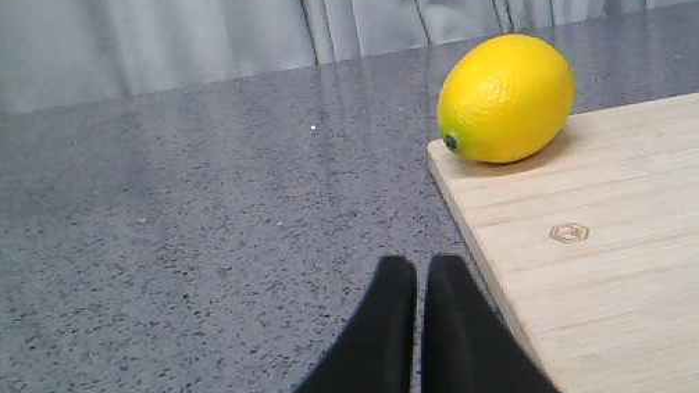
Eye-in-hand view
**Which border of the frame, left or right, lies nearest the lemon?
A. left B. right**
B

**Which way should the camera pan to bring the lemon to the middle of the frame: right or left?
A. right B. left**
A

